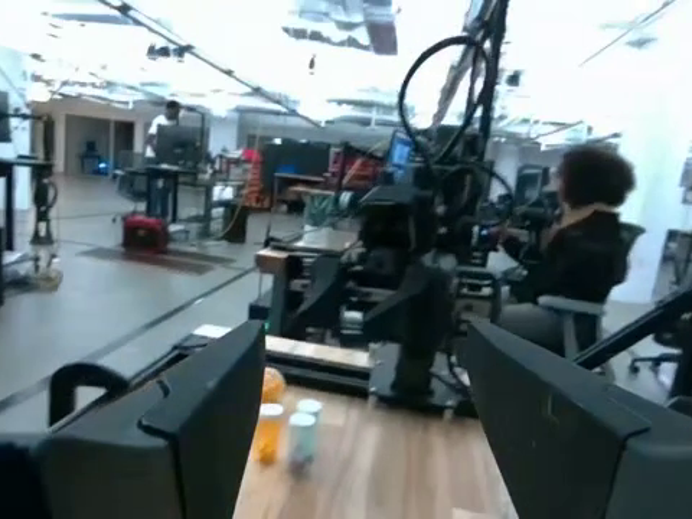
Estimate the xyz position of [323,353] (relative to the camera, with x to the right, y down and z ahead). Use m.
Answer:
(-0.039, 0.164, 0.808)

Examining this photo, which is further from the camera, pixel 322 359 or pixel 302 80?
pixel 302 80

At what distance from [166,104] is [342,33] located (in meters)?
2.055

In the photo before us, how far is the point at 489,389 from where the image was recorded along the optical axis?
0.093m

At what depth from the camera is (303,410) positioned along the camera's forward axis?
523 millimetres

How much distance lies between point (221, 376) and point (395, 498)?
1.564ft

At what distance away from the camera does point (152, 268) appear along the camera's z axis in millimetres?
4562

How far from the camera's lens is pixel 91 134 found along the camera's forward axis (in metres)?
5.234

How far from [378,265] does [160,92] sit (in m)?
5.565

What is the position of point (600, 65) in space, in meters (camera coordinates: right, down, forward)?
(2.379, -1.814, 4.416)

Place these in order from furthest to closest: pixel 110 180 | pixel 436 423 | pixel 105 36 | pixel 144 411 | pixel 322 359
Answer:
pixel 110 180
pixel 105 36
pixel 322 359
pixel 436 423
pixel 144 411

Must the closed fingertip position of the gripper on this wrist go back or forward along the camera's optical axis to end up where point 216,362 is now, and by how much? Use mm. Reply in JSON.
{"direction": "back", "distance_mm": 30}

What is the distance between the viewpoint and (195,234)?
18.165 ft

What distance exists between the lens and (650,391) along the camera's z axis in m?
2.871

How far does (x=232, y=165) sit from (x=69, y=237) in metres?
2.006

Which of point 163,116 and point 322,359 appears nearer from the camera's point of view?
point 322,359

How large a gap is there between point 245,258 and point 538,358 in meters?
5.163

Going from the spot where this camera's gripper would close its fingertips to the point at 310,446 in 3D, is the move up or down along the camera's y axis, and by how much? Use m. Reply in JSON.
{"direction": "down", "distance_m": 0.187}

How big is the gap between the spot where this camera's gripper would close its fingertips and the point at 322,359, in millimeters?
690

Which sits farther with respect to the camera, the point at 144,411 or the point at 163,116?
the point at 163,116

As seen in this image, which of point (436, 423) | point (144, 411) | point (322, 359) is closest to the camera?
point (144, 411)

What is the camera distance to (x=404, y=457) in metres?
0.558

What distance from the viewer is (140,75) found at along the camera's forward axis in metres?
5.133

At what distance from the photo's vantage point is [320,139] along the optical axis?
16.905 feet

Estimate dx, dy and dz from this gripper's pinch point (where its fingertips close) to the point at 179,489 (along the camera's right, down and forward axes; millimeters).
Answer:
(-28, 10, -50)

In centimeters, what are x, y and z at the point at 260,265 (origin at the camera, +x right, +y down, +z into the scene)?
(-33.2, 2.5, 179.5)

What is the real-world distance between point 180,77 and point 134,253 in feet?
6.642
